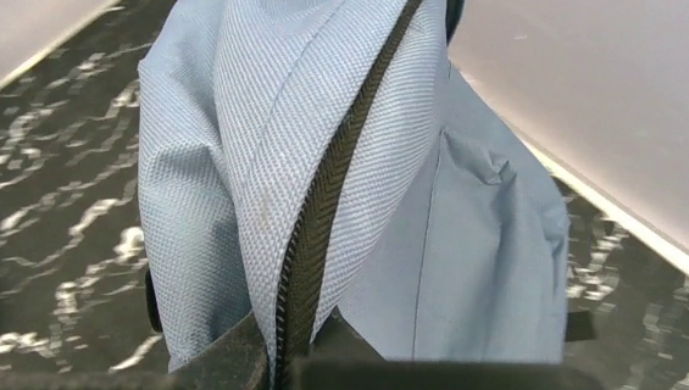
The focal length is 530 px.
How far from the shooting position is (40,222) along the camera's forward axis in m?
0.52

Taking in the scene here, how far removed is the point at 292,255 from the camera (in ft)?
0.31

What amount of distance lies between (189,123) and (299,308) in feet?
0.19

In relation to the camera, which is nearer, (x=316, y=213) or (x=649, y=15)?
(x=316, y=213)

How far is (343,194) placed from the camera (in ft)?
0.34

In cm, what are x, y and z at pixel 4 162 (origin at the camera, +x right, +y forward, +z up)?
(-36.4, 55.0, 3.5)

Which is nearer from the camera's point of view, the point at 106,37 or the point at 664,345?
the point at 664,345

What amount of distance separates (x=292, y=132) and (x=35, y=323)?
491mm

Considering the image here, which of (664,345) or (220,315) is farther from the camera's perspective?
(664,345)

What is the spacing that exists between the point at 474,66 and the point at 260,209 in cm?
51.1

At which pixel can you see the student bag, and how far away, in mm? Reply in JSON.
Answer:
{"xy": [356, 206], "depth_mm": 104}

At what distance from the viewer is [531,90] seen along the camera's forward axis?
53.4cm

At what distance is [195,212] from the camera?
125 mm

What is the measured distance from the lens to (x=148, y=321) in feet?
1.59

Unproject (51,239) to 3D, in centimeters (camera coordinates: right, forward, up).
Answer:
(-29.4, 51.6, -4.5)

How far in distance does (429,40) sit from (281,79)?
3.5cm

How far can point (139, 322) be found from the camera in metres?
0.48

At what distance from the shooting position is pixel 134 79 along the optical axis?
0.59m
